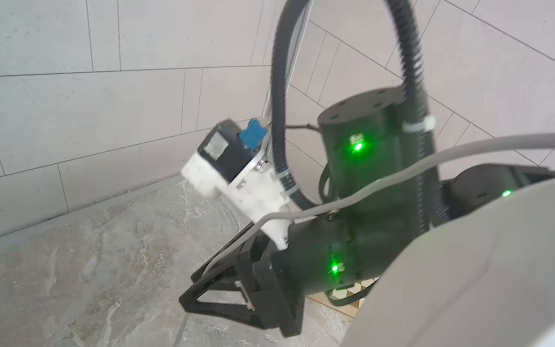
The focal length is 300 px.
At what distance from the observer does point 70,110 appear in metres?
0.483

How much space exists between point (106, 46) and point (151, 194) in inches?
9.18

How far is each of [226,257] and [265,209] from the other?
0.053m

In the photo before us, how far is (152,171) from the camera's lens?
0.648 meters

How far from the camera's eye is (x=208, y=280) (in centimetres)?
24.7

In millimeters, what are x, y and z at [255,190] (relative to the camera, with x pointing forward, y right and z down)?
(223, -15, 13)

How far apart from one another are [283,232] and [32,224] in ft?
1.548

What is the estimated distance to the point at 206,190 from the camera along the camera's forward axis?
22.4cm

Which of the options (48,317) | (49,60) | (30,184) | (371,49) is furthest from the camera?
(371,49)

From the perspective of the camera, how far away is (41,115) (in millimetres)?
460

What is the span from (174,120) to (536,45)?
0.630 metres

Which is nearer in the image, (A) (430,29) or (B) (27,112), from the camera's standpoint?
(B) (27,112)

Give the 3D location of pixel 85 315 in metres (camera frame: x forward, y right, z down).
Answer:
(0.405, -0.246, 0.174)

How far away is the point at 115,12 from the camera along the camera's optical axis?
468 mm

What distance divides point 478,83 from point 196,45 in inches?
19.60

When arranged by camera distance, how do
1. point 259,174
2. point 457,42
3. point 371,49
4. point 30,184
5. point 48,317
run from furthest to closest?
point 371,49 > point 457,42 > point 30,184 > point 48,317 > point 259,174

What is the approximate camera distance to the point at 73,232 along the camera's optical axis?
0.498 meters

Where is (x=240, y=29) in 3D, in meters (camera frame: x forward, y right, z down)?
(0.634, -0.063, -0.244)

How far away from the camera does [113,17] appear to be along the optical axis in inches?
18.47

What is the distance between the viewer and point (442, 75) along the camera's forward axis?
1.860 ft

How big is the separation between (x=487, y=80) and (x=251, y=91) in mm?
481

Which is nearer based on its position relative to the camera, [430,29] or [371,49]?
[430,29]
